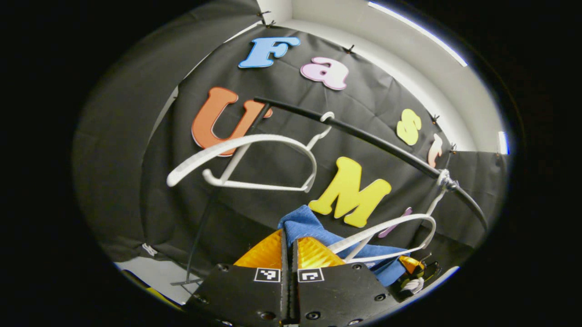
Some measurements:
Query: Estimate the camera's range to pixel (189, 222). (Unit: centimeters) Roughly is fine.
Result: 56cm from the camera.
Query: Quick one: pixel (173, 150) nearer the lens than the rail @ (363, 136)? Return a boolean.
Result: False
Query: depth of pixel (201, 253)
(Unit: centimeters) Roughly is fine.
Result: Estimated at 56cm.
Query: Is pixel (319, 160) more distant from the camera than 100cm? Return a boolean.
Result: False
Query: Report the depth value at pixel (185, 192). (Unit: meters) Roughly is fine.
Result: It's 0.53m away.
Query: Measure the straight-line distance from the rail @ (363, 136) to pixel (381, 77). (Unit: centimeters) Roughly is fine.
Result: Best guess: 71cm.
